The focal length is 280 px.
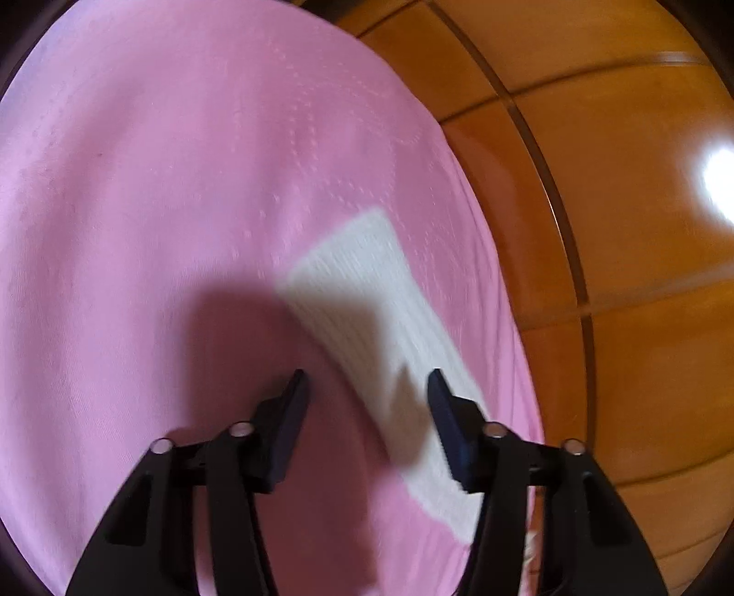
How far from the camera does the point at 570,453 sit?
6.1 cm

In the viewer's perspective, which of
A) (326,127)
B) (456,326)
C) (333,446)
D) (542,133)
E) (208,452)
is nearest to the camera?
(208,452)

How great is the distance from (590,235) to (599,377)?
24.3 cm

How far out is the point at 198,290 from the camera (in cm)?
9.3

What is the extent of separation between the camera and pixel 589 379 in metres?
0.372

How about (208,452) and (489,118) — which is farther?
(489,118)

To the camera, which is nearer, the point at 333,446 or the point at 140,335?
the point at 140,335

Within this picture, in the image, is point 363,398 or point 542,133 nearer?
point 363,398

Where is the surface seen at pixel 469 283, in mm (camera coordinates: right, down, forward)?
(105, -23, 282)

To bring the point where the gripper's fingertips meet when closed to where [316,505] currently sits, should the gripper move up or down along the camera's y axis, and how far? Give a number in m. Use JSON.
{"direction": "down", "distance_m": 0.059}

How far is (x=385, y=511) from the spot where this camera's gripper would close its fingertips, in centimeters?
9.0

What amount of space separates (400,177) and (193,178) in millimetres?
165

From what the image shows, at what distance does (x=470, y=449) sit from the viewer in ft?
0.237

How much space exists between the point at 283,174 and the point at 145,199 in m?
0.073

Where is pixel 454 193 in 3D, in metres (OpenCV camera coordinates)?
(0.102, -0.134, 0.308)

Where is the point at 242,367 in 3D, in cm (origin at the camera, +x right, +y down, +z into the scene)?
(-5.0, 2.4, 10.1)

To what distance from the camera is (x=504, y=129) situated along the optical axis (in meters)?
0.378

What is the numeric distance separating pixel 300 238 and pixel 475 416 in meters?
0.109

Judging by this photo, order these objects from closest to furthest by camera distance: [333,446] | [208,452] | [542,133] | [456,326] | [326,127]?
[208,452], [333,446], [326,127], [456,326], [542,133]

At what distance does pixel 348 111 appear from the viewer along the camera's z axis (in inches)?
7.07

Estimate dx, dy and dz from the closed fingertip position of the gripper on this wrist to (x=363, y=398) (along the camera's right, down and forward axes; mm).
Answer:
(-3, 14, 12)

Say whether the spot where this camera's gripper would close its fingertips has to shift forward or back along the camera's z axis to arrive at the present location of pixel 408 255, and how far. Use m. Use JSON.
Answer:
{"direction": "forward", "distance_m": 0.070}

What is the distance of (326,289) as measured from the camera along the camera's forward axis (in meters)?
0.136

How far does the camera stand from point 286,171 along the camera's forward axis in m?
0.132

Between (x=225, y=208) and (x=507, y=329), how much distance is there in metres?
0.359

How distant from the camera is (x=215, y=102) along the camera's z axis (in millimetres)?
100

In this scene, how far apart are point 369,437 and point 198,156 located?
0.164 metres
